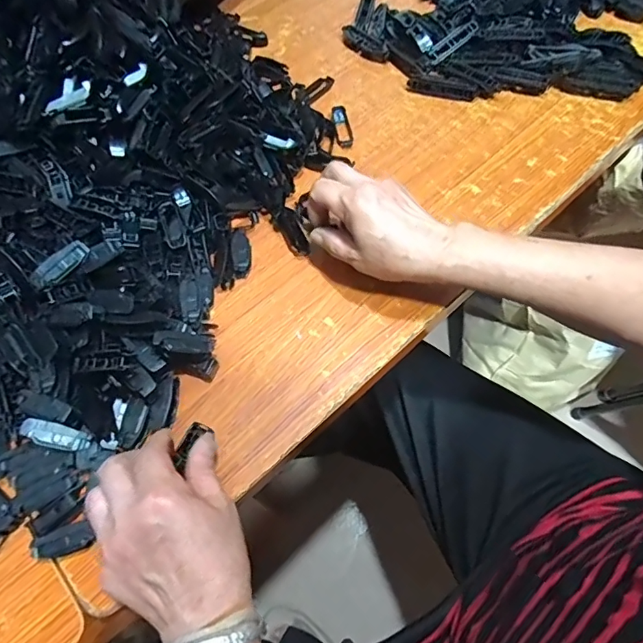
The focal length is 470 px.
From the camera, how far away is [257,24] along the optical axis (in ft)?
2.009

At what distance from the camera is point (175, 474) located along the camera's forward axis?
310mm

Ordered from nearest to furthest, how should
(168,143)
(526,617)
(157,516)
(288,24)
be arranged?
(157,516) < (526,617) < (168,143) < (288,24)

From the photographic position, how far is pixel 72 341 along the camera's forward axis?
375mm

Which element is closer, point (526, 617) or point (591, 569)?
point (591, 569)

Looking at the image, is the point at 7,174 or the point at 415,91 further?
the point at 415,91

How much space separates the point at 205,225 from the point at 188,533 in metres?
0.266

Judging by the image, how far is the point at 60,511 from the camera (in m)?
0.348

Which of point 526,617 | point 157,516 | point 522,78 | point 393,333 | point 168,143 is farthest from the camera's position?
point 522,78

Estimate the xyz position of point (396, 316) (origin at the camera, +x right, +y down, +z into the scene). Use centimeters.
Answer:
(6.8, -0.4, 42.2)

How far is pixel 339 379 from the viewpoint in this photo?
398mm

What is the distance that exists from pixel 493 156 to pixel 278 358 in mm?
320

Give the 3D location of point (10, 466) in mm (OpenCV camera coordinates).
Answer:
(-240, 112, 365)

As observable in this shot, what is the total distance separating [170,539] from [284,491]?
0.629m

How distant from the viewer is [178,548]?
0.281 m

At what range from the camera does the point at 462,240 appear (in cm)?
35.9

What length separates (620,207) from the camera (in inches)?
21.32

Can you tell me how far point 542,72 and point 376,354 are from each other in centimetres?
39.1

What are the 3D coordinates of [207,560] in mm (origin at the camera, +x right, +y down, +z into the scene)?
(-69, 144, 284)

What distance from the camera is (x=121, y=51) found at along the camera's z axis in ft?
1.464

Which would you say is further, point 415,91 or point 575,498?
point 415,91

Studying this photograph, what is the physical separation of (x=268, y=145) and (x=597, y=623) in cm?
46.9

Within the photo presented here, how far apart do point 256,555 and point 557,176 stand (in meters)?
0.760
